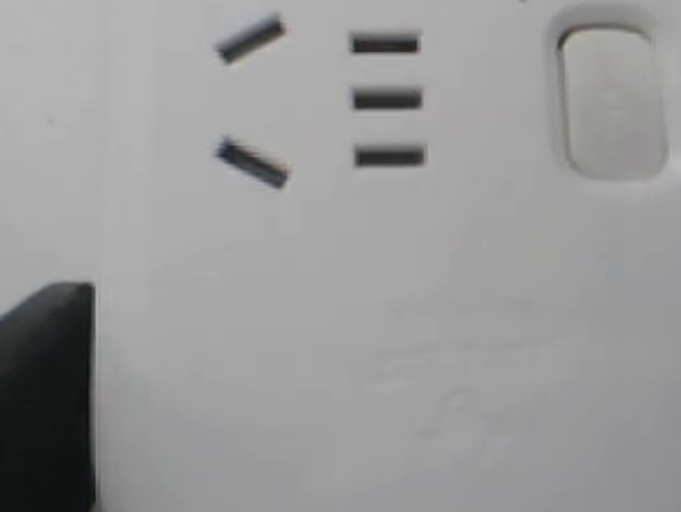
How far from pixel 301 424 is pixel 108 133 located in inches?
1.47

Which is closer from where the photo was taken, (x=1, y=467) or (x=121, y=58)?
(x=1, y=467)

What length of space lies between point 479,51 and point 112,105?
1.58 inches

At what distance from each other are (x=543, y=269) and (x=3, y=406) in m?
0.053

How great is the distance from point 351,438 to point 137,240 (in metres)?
0.029

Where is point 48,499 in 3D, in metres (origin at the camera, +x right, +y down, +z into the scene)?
(-0.027, 0.022, 0.113)

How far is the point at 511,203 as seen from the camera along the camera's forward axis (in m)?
0.118

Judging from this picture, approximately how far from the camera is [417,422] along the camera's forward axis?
113 mm

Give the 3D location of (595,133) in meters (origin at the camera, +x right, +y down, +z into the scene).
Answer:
(0.028, -0.013, 0.121)

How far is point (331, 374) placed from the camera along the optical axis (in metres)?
0.114

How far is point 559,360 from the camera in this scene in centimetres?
11.5

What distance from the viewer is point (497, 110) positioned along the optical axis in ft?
0.395

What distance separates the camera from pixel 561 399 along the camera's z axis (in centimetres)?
11.4

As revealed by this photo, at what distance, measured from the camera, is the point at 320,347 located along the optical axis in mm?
114

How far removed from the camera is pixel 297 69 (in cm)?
12.0

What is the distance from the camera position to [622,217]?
0.119m

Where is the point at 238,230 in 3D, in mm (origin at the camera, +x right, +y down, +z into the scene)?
(-10, -3, 116)
